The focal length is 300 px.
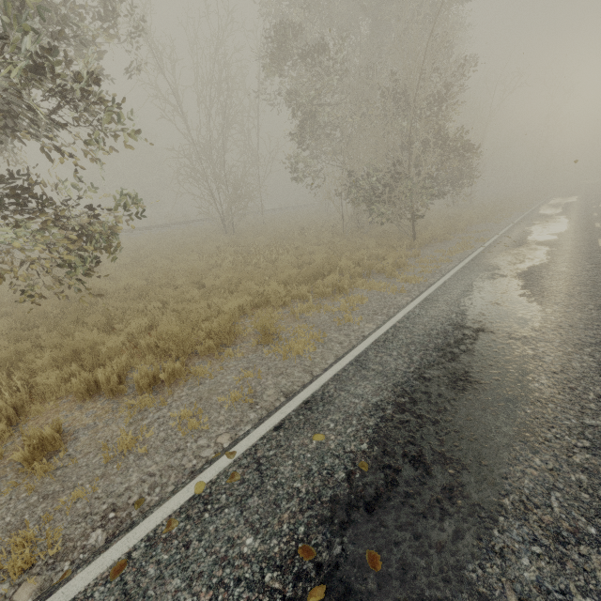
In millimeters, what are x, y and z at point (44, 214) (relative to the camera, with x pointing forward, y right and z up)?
(6062, -5163, 1733)

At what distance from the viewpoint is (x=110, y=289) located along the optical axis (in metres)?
10.3

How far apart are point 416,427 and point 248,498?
2.03 m

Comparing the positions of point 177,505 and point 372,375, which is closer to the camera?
point 177,505

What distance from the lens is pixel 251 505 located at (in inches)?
113

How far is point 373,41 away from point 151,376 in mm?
18866

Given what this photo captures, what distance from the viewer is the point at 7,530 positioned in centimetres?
303

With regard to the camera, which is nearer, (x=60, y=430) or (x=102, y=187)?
(x=60, y=430)

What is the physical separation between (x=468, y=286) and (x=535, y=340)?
10.4 ft

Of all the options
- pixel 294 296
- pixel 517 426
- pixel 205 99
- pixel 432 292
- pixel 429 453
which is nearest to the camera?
pixel 429 453

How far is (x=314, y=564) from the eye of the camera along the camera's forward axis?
92.4 inches

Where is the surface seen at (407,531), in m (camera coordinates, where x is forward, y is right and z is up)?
(2.50, 0.89, -1.92)

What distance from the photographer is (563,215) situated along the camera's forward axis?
18.8m

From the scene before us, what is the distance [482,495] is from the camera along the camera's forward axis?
2723mm

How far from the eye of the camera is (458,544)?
2.38 metres

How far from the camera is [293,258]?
12.4m

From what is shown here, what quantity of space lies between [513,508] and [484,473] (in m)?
0.35

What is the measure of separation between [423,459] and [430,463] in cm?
8

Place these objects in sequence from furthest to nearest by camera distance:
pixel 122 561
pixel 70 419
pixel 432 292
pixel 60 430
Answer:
1. pixel 432 292
2. pixel 70 419
3. pixel 60 430
4. pixel 122 561

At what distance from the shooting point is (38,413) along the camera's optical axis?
479cm

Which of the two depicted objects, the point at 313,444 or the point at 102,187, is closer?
the point at 313,444
